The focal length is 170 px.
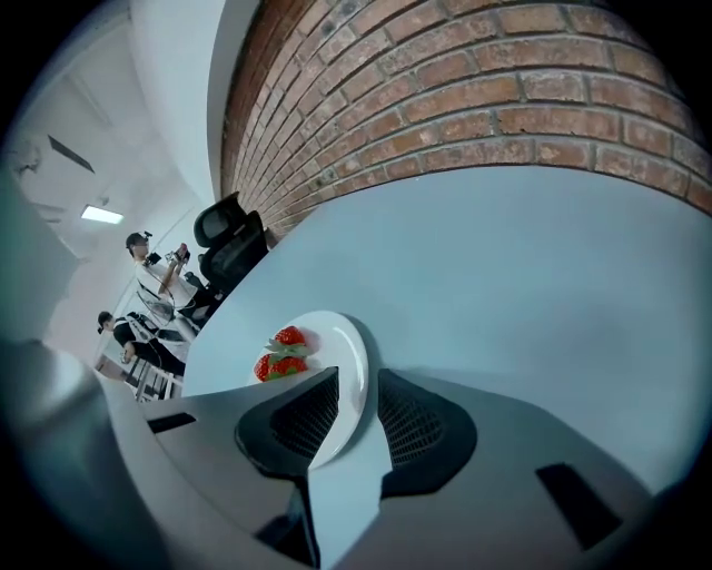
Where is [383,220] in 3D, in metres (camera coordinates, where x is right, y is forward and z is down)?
(0.045, 0.284, -0.109)

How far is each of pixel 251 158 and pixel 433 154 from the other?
3.004ft

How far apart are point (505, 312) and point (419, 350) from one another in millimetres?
69

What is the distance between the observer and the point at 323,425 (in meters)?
0.079

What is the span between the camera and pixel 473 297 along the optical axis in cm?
11.9

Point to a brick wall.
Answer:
(467, 89)

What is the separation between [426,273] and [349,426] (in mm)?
146

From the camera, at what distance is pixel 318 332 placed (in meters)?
0.162

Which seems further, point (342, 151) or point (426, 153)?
point (342, 151)

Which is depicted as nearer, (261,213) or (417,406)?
(417,406)

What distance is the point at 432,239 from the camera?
189mm

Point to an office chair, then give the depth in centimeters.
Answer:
[227,252], 66.2 centimeters

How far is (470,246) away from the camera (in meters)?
0.154

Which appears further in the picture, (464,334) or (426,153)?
(426,153)

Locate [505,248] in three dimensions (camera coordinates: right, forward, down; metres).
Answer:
(0.141, 0.129, -0.033)

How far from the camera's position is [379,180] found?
443 mm

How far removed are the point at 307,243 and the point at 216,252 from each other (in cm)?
53.2

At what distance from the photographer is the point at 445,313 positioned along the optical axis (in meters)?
0.124

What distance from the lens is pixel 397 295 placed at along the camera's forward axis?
0.160m
